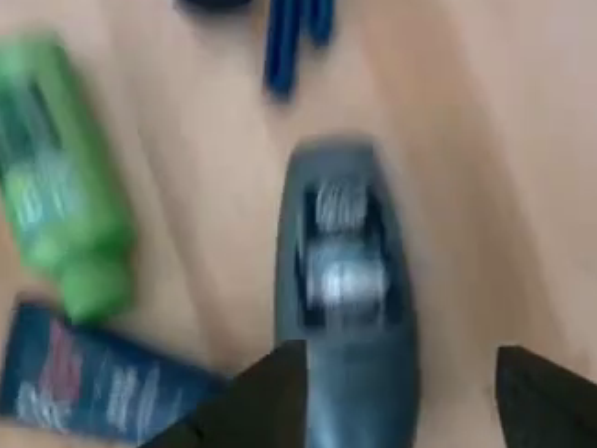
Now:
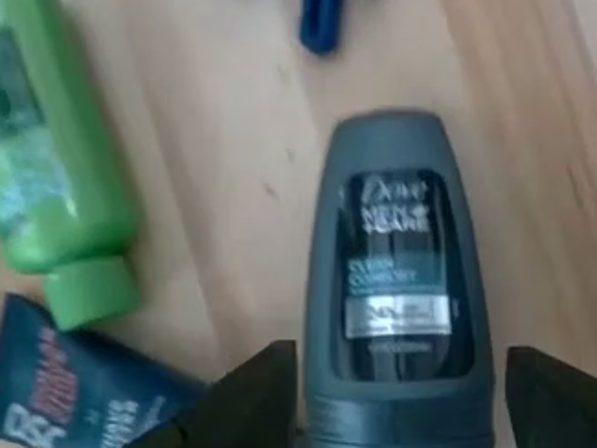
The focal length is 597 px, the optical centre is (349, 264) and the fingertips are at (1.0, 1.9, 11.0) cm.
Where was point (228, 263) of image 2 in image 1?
[209, 264]
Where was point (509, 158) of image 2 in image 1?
[424, 176]
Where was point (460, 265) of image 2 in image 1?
[390, 252]
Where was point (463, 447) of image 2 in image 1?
[398, 378]
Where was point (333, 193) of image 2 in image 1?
[293, 204]
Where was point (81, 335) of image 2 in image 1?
[87, 329]
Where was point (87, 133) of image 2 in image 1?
[94, 155]
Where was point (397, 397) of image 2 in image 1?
[347, 345]
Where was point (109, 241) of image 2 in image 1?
[110, 240]
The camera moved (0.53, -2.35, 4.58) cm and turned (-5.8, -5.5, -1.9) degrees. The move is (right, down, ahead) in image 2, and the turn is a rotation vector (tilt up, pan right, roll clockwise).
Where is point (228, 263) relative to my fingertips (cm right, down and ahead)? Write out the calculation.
In image 1: (209, 264)
Lens distortion: small
With the camera's turn undone = (209, 264) rotated by (5.8, 5.5, 1.9) degrees = (269, 200)
Parallax in y = 200 - 263 = -63 px
Pixels from centre = 200 - 264 = -64 px
Depth = (focal length * move down - pixels from centre * move ahead) / parallax = (597 * (-2.35) - (-64) * 4.58) / (-63) = (-1402.95 - (-293.12)) / (-63) = -1109.83 / (-63) = 17.6 cm
Right of the camera = (x - centre x) * depth / focal length = (228 - 349) * 17.6 / 597 = -3.6 cm
Down from the camera = (y - centre y) * depth / focal length = (263 - 264) * 17.6 / 597 = 0.0 cm
Offset = (right, down, depth) - fingertips = (-3.6, 0.0, 17.6) - (1.0, 1.9, 11.0) = (-4.6, -1.9, 6.6) cm
If I closed now, would that point be between the fingertips? no
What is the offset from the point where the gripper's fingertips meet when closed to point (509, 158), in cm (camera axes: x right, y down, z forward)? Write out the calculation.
In image 1: (424, 176)
Lens distortion: small
With the camera's turn undone = (424, 176) rotated by (5.8, 5.5, 1.9) degrees = (489, 115)
Parallax in y = 115 - 158 = -43 px
Pixels from centre = 115 - 264 = -149 px
Depth = (focal length * move down - pixels from centre * move ahead) / parallax = (597 * (-2.35) - (-149) * 4.58) / (-43) = (-1402.95 - (-682.42)) / (-43) = -720.53 / (-43) = 16.8 cm
Right of the camera = (x - centre x) * depth / focal length = (509 - 349) * 16.8 / 597 = 4.5 cm
Down from the camera = (y - centre y) * depth / focal length = (158 - 264) * 16.8 / 597 = -3.0 cm
Offset = (right, down, depth) - fingertips = (4.5, -3.0, 16.8) - (1.0, 1.9, 11.0) = (3.5, -4.9, 5.8) cm
If I closed now, would that point be between the fingertips? no
